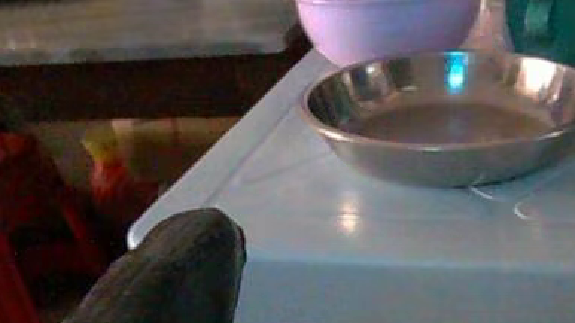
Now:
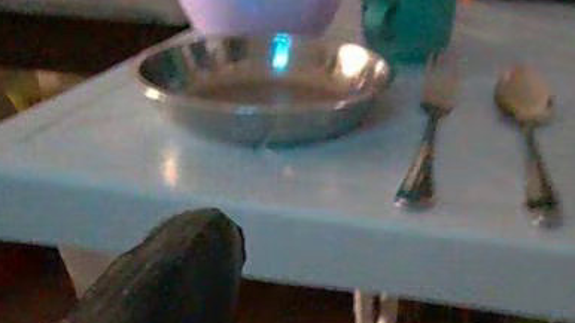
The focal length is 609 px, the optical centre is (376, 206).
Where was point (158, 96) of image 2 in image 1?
[340, 138]
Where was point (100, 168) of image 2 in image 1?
[303, 236]
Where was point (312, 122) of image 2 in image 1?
[536, 152]
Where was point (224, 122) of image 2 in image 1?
[430, 163]
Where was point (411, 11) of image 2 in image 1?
[573, 5]
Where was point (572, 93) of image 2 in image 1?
out of view
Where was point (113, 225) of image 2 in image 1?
[327, 302]
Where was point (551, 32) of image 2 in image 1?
out of view
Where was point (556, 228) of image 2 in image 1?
out of view
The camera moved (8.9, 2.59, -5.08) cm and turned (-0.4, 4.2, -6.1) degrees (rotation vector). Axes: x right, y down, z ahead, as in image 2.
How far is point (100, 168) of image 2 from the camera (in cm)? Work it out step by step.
Match in image 1: (303, 236)
Lens distortion: small
Without the rotation = (303, 236) rotated by (0.4, -4.2, 6.1) degrees = (255, 222)
Parallax in x = 255 − 100 = 155 px
Pixels from centre = 255 − 376 = -121 px
Depth = (focal length × move right − pixels from centre × move ahead) ÷ parallax = (609 × 8.9 − (-121) × (-5.08)) ÷ 155 = (5420.1 − 614.68) ÷ 155 = 4805.42 ÷ 155 = 31.0 cm
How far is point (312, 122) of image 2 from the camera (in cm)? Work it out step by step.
Match in image 1: (536, 152)
Lens distortion: small
Without the rotation = (536, 152) rotated by (0.4, -4.2, 6.1) degrees = (494, 163)
Parallax in x = 494 − 312 = 182 px
Pixels from centre = 494 − 376 = 118 px
Depth = (focal length × move right − pixels from centre × move ahead) ÷ parallax = (609 × 8.9 − 118 × (-5.08)) ÷ 182 = (5420.1 − (-599.44)) ÷ 182 = 6019.54 ÷ 182 = 33.1 cm
